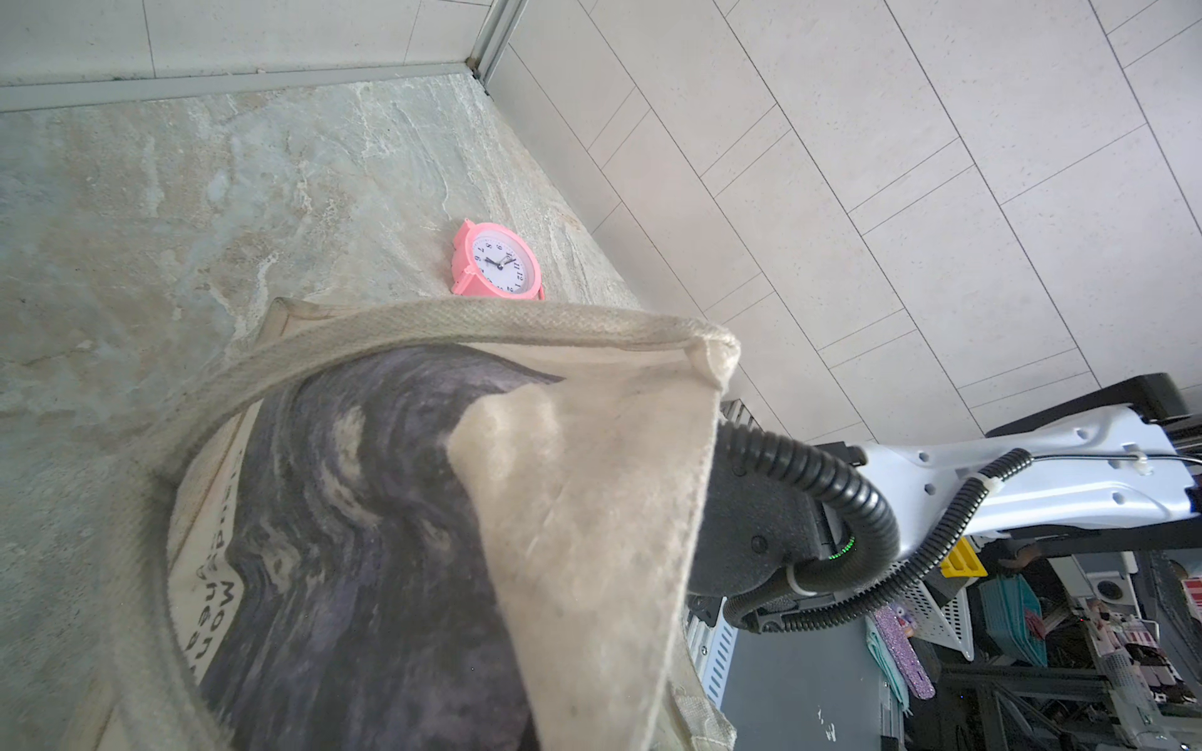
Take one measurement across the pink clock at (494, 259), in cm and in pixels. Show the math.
Physical size ≈ 10.9 cm
Edge pixels: (453, 257), (537, 263)
Apparent size = √((537 − 453)² + (263 − 257)²) = 84 px
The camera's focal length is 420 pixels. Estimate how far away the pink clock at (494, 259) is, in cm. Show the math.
Distance = focal length × physical size ÷ apparent size = 420 × 10.9 ÷ 84 = 54.5 cm
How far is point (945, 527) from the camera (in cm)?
20.3
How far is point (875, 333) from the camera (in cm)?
64.2
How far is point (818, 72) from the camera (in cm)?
52.3
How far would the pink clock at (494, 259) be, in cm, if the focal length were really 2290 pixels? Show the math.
Distance = focal length × physical size ÷ apparent size = 2290 × 10.9 ÷ 84 = 297.2 cm
